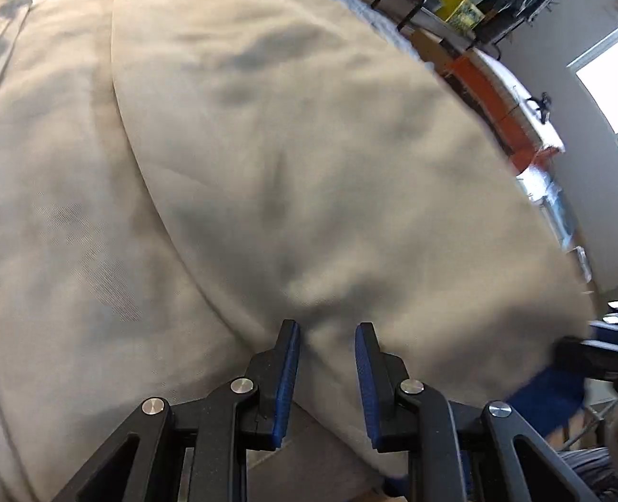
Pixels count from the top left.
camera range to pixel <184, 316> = 0.105 m
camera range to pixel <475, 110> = 1.374 m
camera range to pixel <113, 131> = 0.115 m
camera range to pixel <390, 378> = 0.083 m
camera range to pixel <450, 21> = 1.546 m
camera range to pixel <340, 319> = 0.128 m
